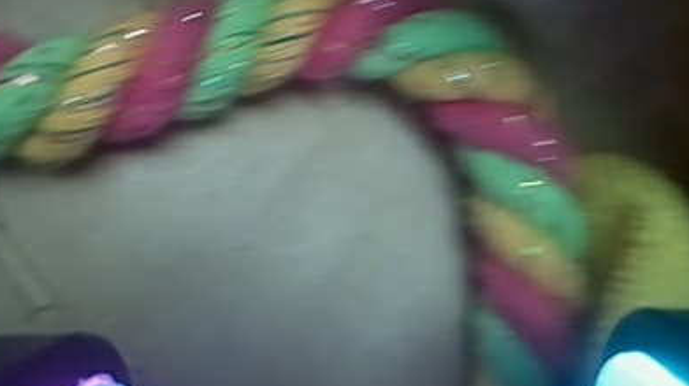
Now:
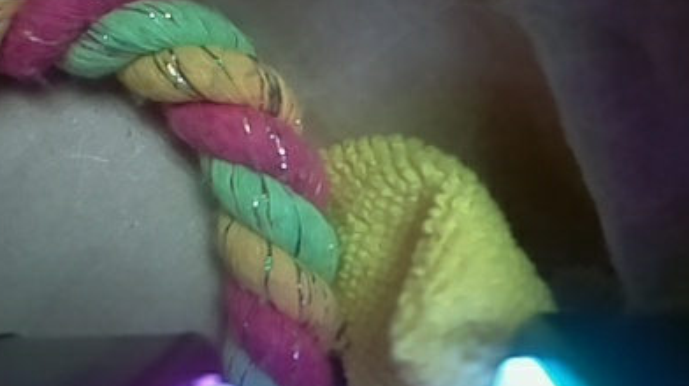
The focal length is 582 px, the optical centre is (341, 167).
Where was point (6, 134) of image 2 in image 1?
[291, 132]
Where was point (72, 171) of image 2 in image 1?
[345, 163]
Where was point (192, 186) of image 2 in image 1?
[442, 177]
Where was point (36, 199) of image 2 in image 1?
[316, 188]
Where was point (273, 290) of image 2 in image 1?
[536, 266]
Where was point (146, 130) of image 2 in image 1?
[403, 128]
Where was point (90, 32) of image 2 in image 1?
[379, 41]
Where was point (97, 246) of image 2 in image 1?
[366, 229]
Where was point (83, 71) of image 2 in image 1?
[368, 76]
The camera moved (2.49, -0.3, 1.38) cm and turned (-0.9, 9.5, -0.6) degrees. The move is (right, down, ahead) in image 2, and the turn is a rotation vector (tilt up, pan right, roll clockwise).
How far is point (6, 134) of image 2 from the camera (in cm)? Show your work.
Match in image 1: (291, 132)
Lens distortion: too large to triangulate
Estimated depth ≈ 8.5 cm
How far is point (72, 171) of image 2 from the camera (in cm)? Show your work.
Match in image 1: (345, 163)
Lens distortion: small
Without the rotation = (345, 163) rotated by (0.9, -9.5, 0.6) degrees = (248, 153)
Disparity in x = 248 − 72 = 176 px
Pixels from centre = 248 − 341 = -93 px
Depth = (focal length × move right − pixels from centre × move ahead) / disparity = (582 × 2.49 − (-93) × 1.38) / 176 = (1449.18 − (-128.34)) / 176 = 1577.52 / 176 = 9.0 cm
